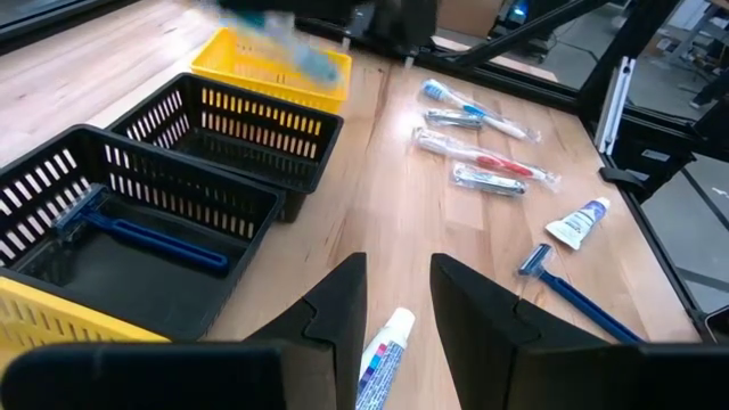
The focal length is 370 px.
The gripper, to aim squarely at the toothpaste tube at [382, 347], must move in the image down.
Measured from the fingertips, the blue razor at [154, 234] is 21.7 cm away.
Depth-wise, along the approach, the toothpaste tube at [382, 347] lies in front of the fingers by 9.0 cm.
